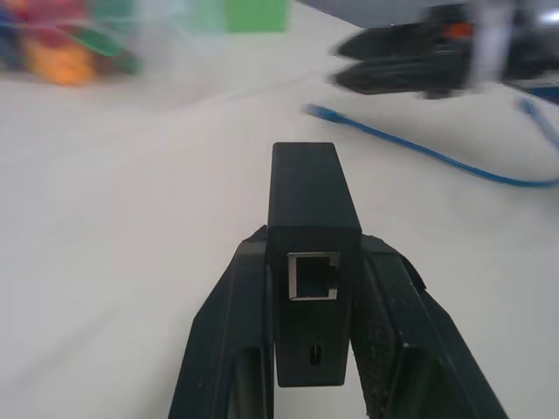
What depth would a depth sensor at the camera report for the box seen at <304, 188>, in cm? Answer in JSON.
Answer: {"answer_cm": 9.0}
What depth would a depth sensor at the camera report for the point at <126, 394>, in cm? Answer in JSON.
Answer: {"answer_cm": 14.0}
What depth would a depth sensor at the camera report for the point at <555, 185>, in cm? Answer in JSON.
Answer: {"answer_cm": 31.3}
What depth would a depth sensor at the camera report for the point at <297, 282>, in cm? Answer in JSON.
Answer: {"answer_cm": 7.7}
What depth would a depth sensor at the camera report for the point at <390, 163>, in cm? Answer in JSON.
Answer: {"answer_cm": 28.8}
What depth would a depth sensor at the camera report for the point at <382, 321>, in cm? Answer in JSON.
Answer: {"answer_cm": 6.5}
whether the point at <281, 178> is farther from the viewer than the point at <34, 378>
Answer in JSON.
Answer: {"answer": false}
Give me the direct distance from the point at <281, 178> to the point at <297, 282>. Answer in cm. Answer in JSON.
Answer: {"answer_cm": 3.0}
